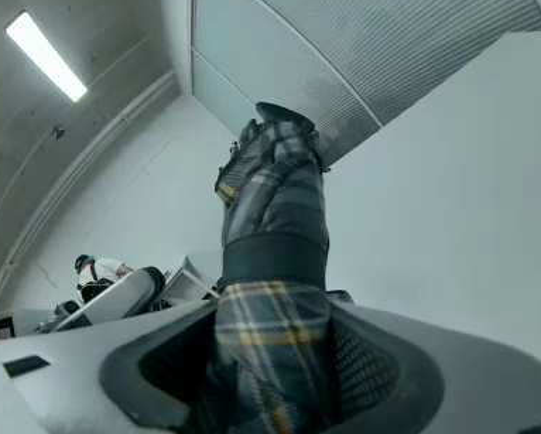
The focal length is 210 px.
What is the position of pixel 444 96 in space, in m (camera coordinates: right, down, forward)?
(0.553, -0.365, 0.494)

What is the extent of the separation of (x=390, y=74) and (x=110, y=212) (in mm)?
3401

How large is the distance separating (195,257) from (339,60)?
111.06 inches

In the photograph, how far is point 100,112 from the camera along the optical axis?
7.346 feet

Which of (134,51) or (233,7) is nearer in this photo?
(233,7)

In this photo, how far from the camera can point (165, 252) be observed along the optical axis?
280.6 centimetres

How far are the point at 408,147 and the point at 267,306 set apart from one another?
2.026ft

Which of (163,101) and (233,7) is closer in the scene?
(233,7)

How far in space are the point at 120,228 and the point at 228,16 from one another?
2.82 metres

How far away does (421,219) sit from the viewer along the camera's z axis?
338 mm

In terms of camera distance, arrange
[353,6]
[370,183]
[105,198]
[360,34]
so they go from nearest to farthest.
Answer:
[370,183], [353,6], [360,34], [105,198]

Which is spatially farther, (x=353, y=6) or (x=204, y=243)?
(x=204, y=243)

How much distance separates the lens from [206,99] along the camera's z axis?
248.3 cm

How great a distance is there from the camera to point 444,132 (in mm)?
413

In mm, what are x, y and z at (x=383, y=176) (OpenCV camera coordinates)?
(308, -106, 531)

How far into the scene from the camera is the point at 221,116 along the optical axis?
8.656 feet

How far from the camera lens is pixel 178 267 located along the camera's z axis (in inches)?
103.84

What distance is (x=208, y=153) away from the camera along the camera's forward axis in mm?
2817

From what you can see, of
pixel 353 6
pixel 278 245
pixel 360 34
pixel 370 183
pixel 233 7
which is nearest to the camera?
pixel 278 245

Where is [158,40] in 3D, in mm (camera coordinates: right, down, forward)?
(-1369, -2071, 1883)

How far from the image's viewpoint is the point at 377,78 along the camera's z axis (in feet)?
3.11

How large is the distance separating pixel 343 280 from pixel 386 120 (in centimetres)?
118.3

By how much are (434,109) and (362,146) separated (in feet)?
1.04
